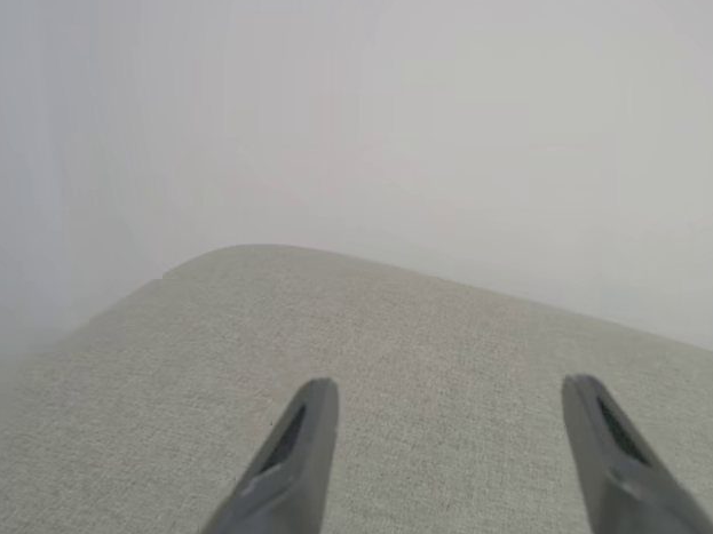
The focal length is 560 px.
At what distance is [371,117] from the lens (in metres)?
0.64

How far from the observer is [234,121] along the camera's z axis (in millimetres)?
696

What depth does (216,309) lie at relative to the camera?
43.2 cm

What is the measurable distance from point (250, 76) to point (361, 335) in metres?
0.40

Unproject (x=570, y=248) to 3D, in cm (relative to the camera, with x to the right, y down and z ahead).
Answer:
(24.4, -2.4, 62.4)

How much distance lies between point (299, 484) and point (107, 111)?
75.5 centimetres

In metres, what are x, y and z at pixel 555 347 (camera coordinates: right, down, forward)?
(0.148, 0.059, 0.406)

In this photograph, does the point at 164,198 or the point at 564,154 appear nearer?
the point at 564,154

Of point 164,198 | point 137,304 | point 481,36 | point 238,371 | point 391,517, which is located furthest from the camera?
point 164,198

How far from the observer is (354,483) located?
0.27 meters

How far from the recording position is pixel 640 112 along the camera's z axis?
0.55 metres

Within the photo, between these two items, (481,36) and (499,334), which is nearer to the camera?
(499,334)

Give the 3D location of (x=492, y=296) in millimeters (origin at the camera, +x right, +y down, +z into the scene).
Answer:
(120, 25, 491)

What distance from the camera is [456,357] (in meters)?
0.38

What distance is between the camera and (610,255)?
61.2cm

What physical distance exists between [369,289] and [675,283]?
374 millimetres

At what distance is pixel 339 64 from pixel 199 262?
0.875 ft

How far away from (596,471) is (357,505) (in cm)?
19.8

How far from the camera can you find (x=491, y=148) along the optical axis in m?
0.61

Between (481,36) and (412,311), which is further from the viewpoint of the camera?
(481,36)

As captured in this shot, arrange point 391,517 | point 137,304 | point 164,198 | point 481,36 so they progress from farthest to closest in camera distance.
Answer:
point 164,198 > point 481,36 > point 137,304 > point 391,517

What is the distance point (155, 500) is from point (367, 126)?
0.48 m

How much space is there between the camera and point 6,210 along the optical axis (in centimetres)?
80.1
